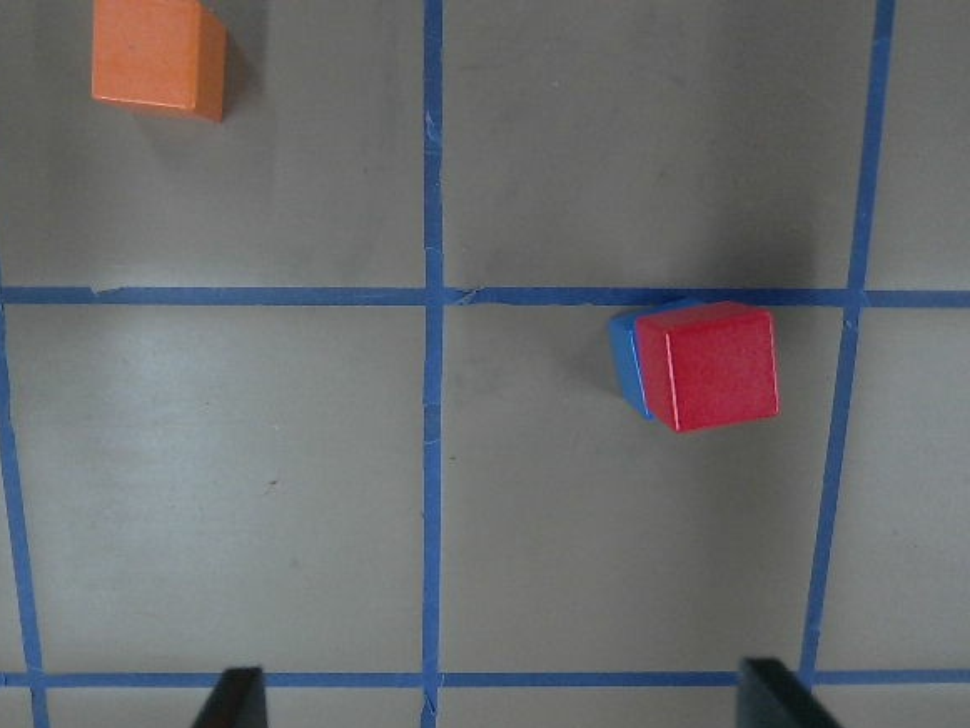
If this photo were placed immediately to the left of another photo, would the red block seen at (x=708, y=359) be closer to the join than to this photo's outer edge?
A) yes
B) no
Answer: A
If the right side of the image is trimmed away right up to the gripper, is the red block seen at (x=708, y=359) removed?
A) yes
B) no
Answer: A
